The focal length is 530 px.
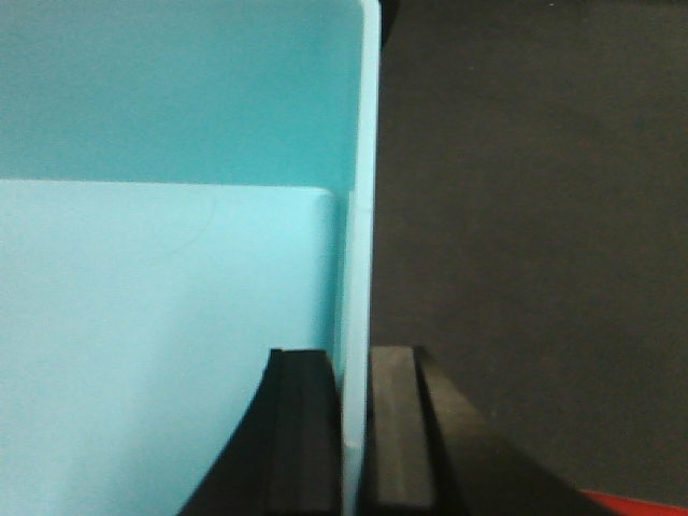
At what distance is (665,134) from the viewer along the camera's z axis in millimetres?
703

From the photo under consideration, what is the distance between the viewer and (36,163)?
235 mm

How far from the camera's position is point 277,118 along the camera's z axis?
210 millimetres

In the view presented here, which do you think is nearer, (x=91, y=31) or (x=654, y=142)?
(x=91, y=31)

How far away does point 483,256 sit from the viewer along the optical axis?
1.839ft

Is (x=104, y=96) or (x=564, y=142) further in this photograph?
(x=564, y=142)

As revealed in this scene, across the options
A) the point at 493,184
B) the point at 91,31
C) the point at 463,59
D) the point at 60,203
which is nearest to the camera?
the point at 91,31

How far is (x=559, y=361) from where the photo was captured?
0.473m

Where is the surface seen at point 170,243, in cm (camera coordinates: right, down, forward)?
(-7.3, 0.1, 22.6)

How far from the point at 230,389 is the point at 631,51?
85.6 centimetres

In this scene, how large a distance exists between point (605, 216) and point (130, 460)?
0.558m

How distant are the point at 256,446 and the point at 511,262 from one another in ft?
1.670

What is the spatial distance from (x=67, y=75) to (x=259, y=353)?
0.126m

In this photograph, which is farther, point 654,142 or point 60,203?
point 654,142

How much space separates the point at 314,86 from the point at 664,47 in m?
0.844

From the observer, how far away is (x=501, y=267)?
550 mm

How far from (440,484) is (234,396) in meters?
0.143

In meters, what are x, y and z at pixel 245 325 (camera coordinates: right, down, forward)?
(-0.039, 0.034, 0.215)

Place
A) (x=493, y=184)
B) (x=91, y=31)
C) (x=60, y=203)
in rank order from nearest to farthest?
1. (x=91, y=31)
2. (x=60, y=203)
3. (x=493, y=184)

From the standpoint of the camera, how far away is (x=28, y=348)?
0.679ft

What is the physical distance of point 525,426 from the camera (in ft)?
1.428

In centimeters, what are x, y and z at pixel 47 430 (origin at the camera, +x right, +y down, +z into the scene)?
(-11.0, 7.0, 20.0)

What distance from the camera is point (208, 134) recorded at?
8.61 inches
